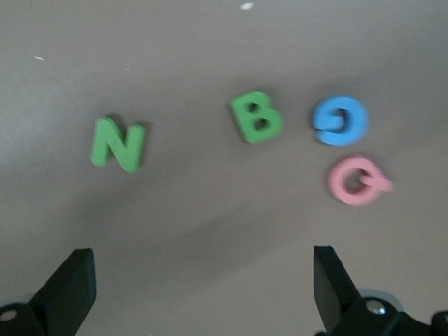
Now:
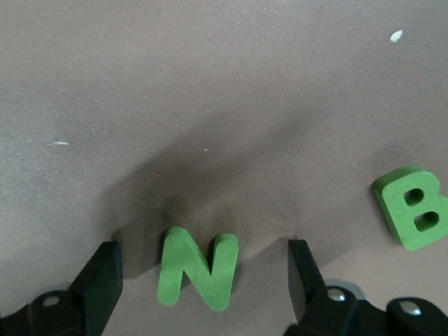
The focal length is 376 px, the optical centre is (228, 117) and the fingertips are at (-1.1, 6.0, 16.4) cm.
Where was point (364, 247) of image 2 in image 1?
[223, 140]
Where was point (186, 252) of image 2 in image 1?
[110, 132]
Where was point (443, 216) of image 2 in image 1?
[272, 122]
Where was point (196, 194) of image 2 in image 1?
[120, 97]
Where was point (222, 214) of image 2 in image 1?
[136, 113]
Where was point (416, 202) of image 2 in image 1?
[254, 111]
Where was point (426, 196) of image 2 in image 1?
[261, 108]
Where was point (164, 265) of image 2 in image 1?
[96, 139]
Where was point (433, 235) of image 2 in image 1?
[265, 134]
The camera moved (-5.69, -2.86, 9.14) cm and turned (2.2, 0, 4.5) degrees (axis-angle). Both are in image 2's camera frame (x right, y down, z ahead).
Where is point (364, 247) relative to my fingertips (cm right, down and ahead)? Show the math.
Match in image 1: (223, 140)
Lens distortion: small
With the camera's turn undone = (223, 140) rotated by (-2.2, 0, -4.5) degrees = (225, 155)
Shift in x = 225 − 364 = -139 px
Pixels from centre = 225 − 228 = -3 px
Depth = (focal length × move right − pixels from centre × move ahead) ÷ shift = (376 × (-5.69) − (-3) × 9.14) ÷ (-139) = (-2139.44 − (-27.42)) ÷ (-139) = -2112.02 ÷ (-139) = 15.2 cm
Right of the camera = (x − centre x) × depth ÷ focal length = (364 − 228) × 15.2 ÷ 376 = 5.5 cm
Down from the camera = (y − centre y) × depth ÷ focal length = (247 − 117) × 15.2 ÷ 376 = 5.3 cm
Offset = (right, down, depth) − fingertips = (5.5, 5.3, 15.2) − (-1.1, 6.0, 16.4) = (6.6, -0.7, -1.2) cm
Between the fingers? no
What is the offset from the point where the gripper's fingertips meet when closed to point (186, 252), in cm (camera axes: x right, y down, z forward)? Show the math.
Match in image 1: (110, 132)
Lens distortion: small
With the camera's turn undone = (110, 132) rotated by (-2.2, 0, -4.5) degrees = (112, 156)
Shift in y = 156 − 252 = -96 px
Pixels from centre = 156 − 117 = 39 px
Depth = (focal length × move down − pixels from centre × move ahead) ÷ shift = (376 × (-2.86) − 39 × 9.14) ÷ (-96) = (-1075.36 − 356.46) ÷ (-96) = -1431.82 ÷ (-96) = 14.9 cm
Right of the camera = (x − centre x) × depth ÷ focal length = (186 − 228) × 14.9 ÷ 376 = -1.7 cm
Down from the camera = (y − centre y) × depth ÷ focal length = (252 − 117) × 14.9 ÷ 376 = 5.3 cm
Offset = (right, down, depth) − fingertips = (-1.7, 5.3, 14.9) − (-1.1, 6.0, 16.4) = (-0.6, -0.7, -1.5) cm
Between the fingers? yes
